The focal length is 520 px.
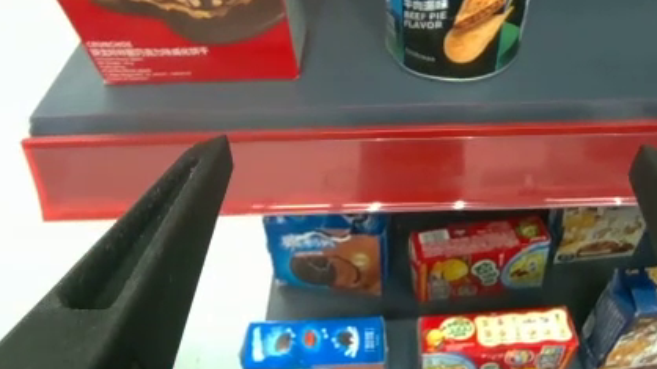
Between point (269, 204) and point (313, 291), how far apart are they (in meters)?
0.38

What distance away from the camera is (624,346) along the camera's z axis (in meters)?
0.44

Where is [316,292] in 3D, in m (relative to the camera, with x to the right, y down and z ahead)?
(-0.012, 0.127, 0.607)

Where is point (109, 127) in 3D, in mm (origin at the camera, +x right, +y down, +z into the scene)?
(-98, -26, 246)

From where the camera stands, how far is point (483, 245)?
0.53 meters

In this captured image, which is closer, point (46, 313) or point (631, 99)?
point (46, 313)

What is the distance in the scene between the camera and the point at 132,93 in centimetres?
25.2

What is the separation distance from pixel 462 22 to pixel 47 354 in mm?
191

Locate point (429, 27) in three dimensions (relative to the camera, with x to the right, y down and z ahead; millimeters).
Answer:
(44, -68, 218)

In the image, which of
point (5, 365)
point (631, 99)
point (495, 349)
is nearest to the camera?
point (5, 365)

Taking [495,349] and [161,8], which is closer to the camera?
[161,8]

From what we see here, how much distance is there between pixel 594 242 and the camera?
550mm

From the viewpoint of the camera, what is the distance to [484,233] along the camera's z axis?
532 millimetres

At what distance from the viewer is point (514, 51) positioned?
9.19 inches

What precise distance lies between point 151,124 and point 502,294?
17.78 inches

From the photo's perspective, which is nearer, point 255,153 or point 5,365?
point 5,365

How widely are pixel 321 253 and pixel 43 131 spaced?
1.170 ft

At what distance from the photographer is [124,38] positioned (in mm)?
238

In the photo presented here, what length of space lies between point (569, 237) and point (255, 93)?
1.437ft

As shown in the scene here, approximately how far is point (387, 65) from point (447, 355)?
32.6 centimetres

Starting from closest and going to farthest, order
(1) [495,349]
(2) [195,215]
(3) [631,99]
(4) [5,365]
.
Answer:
(4) [5,365], (2) [195,215], (3) [631,99], (1) [495,349]

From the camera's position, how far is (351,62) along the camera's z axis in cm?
25.1

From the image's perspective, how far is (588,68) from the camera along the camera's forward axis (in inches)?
9.09
